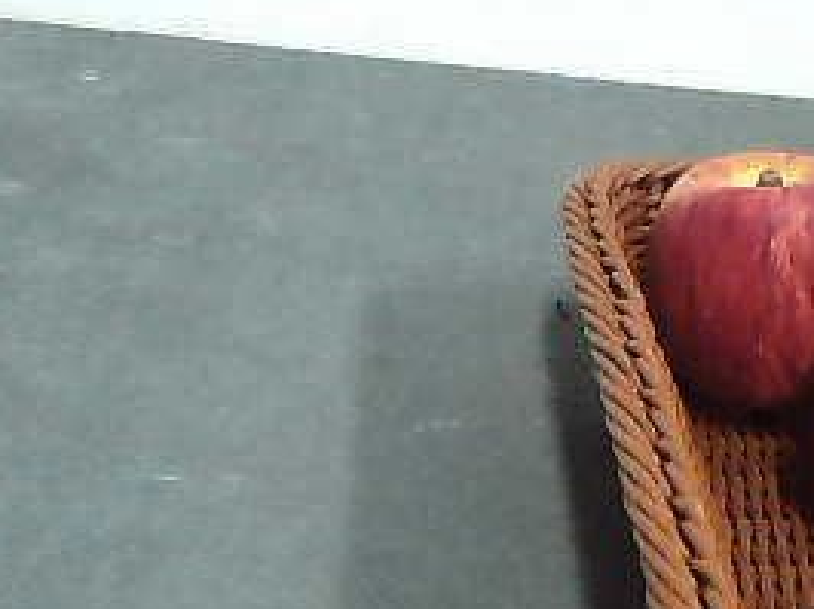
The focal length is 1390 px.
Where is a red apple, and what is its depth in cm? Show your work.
Pixel: (769, 264)
Edges: (771, 151), (771, 408)
Span in pixels = 408 - 151 = 257 px
Actual span: about 7.3 cm
Distance = focal length * actual span / span in pixels = 1390 * 7.3 / 257 = 39.5 cm
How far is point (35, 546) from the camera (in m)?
0.339
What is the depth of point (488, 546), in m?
0.358
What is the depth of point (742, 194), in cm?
37.3
